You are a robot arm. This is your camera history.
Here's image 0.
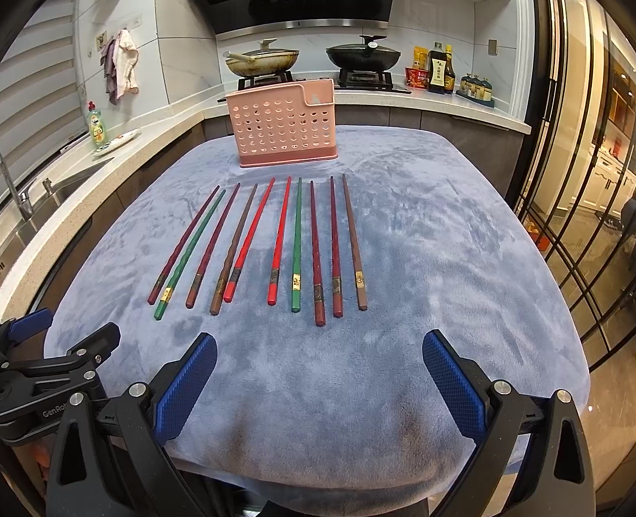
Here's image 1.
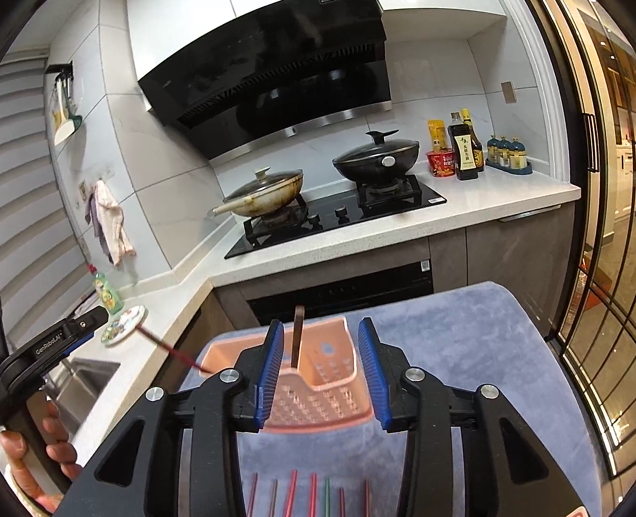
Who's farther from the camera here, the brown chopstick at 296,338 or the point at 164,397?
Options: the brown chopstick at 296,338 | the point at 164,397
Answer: the brown chopstick at 296,338
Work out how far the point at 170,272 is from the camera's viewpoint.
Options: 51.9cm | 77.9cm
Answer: 77.9cm
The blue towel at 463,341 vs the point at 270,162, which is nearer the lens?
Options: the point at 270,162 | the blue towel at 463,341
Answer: the blue towel at 463,341
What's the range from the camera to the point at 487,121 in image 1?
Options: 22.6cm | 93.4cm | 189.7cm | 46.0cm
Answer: 93.4cm
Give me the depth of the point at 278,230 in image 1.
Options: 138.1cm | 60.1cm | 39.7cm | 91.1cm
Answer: 91.1cm
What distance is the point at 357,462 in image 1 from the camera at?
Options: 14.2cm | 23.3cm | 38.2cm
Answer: 23.3cm
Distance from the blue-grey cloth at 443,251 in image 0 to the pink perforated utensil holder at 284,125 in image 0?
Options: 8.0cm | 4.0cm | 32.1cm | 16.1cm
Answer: 32.1cm
